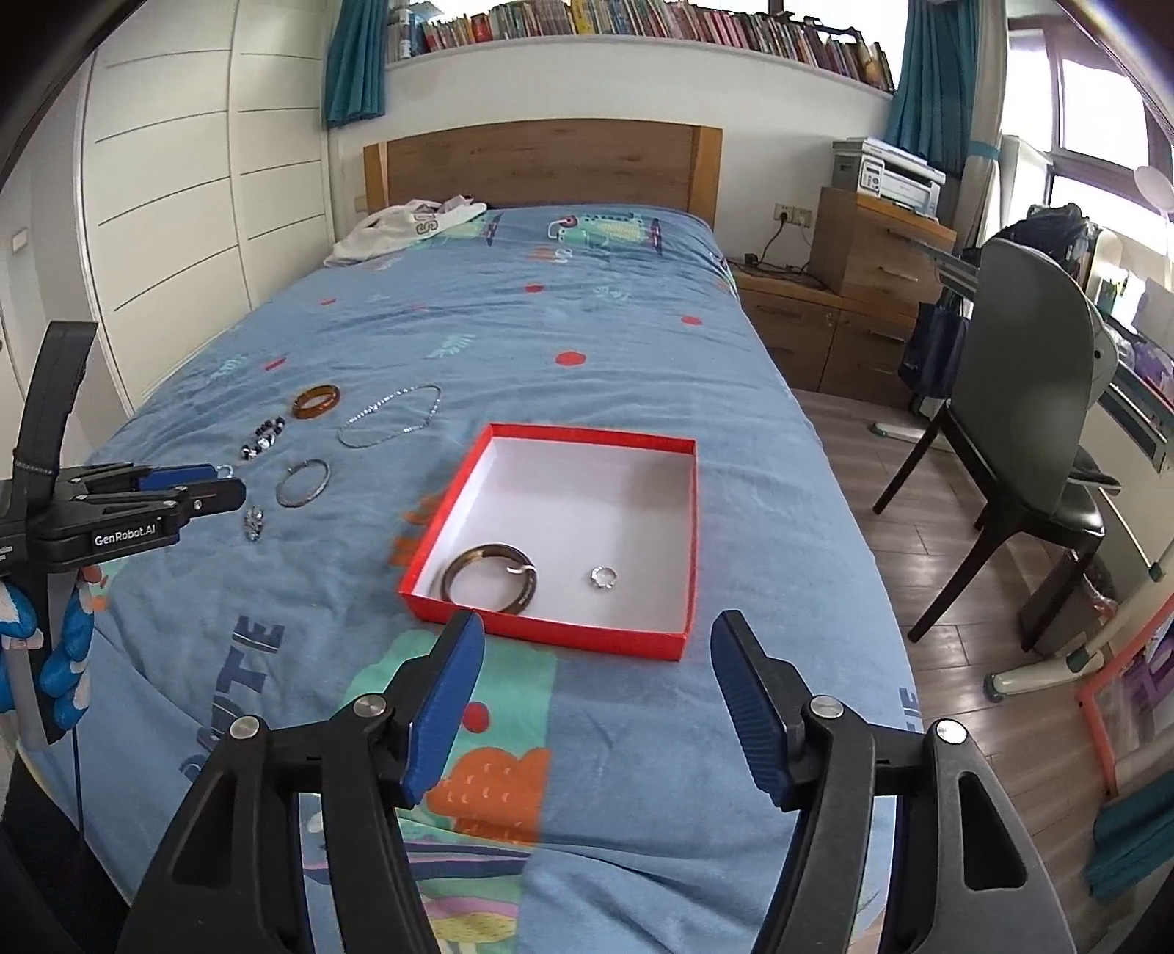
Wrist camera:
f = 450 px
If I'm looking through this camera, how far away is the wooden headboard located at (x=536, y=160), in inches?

57.6 in

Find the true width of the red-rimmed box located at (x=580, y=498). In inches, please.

8.6 in

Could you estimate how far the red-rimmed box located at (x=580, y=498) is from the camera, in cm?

41.4 cm

